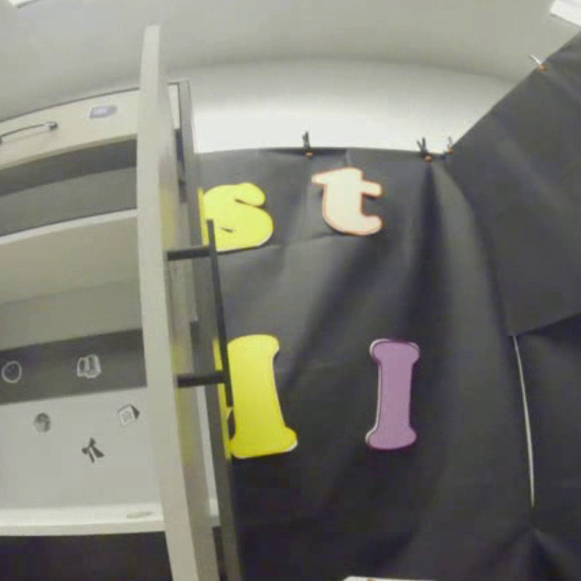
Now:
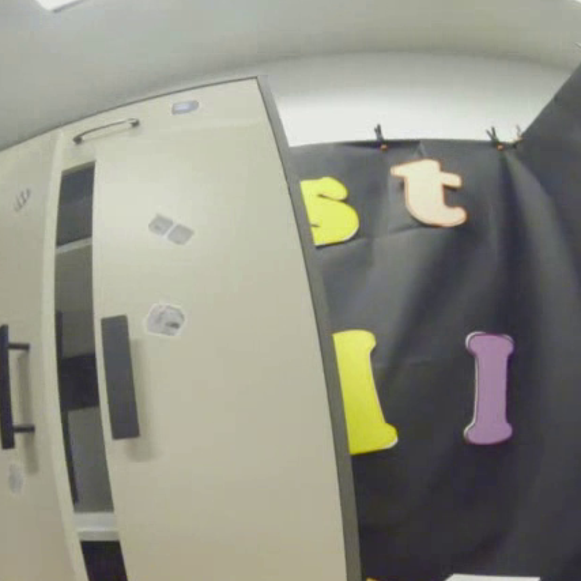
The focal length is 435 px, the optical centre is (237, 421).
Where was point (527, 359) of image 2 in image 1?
[433, 367]
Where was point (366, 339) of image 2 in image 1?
[270, 344]
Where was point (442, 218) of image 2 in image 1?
[358, 226]
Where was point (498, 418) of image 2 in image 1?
[402, 424]
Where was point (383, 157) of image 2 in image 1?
[307, 164]
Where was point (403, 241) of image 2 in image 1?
[316, 248]
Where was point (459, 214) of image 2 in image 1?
[374, 222]
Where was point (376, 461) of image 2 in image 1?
[272, 465]
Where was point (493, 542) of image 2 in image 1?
[393, 546]
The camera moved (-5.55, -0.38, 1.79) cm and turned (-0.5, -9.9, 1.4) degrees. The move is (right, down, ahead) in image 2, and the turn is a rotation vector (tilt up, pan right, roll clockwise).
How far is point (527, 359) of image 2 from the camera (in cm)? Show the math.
Same point in image 1: (433, 367)
Lens distortion: too large to triangulate
Depth ≈ 85.4 cm
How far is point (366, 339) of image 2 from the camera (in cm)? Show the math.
Same point in image 1: (270, 344)
Lens distortion: too large to triangulate
Depth ≈ 92.5 cm
